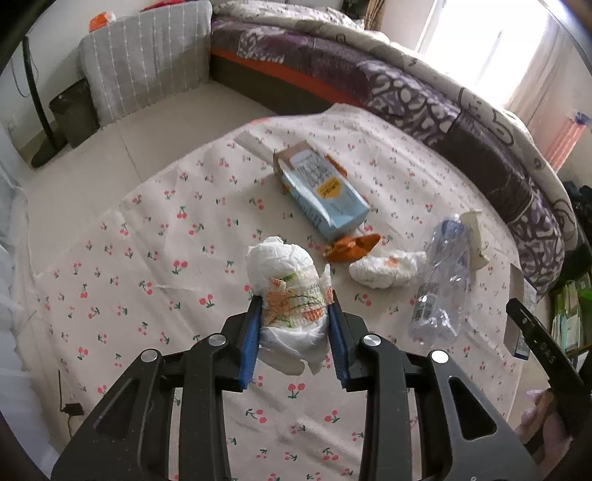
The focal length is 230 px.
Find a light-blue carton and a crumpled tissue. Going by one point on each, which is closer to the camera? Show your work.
Light-blue carton: pixel (324, 194), depth: about 24.5 cm
Crumpled tissue: pixel (387, 267), depth: about 21.2 cm
Comparison: 21.2 < 24.5
Closer: crumpled tissue
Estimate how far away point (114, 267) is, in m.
0.186
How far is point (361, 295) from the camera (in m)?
0.224
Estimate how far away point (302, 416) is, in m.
0.155
